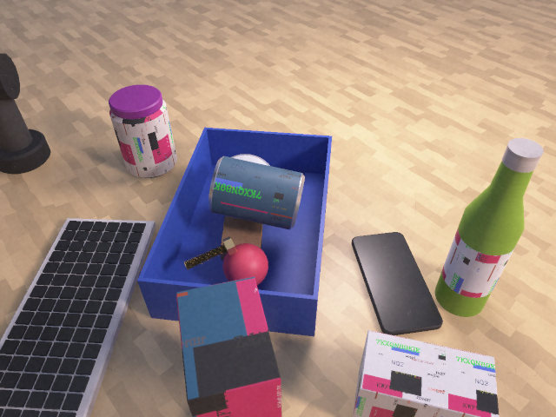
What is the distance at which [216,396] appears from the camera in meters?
0.321

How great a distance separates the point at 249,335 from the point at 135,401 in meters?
0.219

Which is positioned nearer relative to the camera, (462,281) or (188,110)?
(462,281)

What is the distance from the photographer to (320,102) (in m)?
0.914

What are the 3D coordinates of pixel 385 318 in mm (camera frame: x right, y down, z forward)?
(128, 131, 549)

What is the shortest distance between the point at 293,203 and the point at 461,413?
277mm

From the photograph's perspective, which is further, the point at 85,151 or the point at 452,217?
the point at 85,151

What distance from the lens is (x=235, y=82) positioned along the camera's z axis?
0.975 metres

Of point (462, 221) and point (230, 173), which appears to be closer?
point (462, 221)

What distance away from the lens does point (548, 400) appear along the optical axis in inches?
19.06

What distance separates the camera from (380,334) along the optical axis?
45.3 cm

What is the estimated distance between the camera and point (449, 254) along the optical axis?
531 millimetres

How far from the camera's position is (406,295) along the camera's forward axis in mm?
572

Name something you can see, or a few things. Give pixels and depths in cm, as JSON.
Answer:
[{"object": "ball", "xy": [246, 263], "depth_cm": 55.2}, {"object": "box", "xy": [228, 352], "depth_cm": 34.1}]

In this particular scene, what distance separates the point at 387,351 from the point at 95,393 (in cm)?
30.7

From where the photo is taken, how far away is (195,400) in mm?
317

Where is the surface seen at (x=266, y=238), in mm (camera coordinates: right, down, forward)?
(-17, 42, 651)

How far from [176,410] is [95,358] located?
11.0 centimetres
